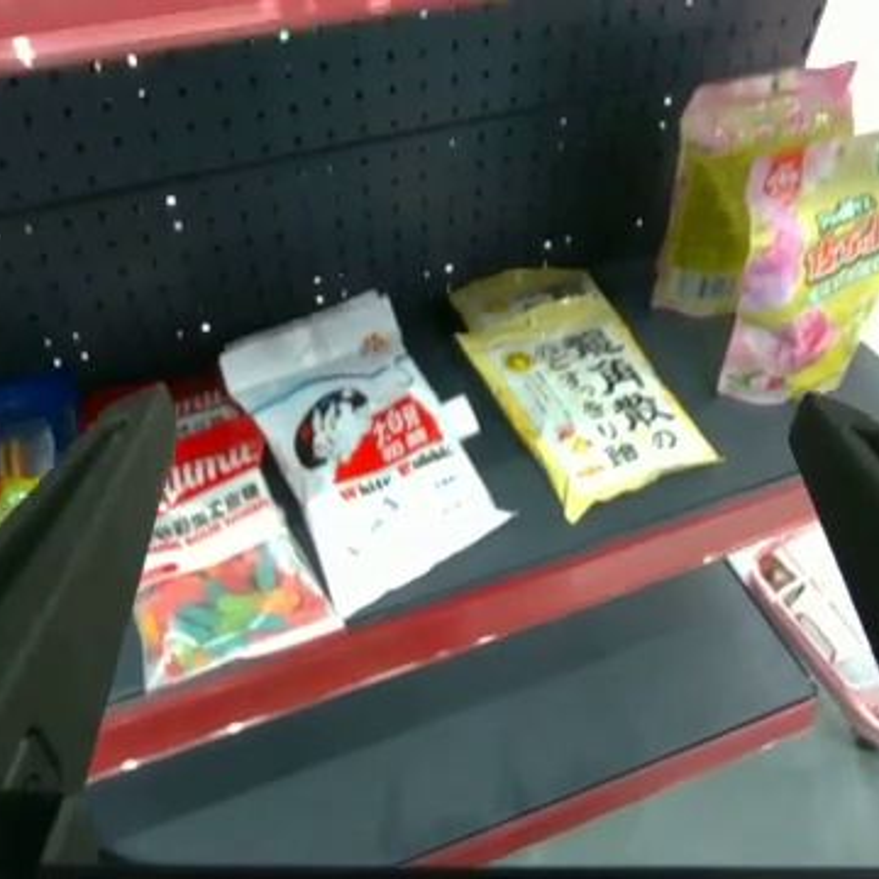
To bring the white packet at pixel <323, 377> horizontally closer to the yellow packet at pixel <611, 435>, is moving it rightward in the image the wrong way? No
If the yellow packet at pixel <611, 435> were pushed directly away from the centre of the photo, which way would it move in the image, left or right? Right
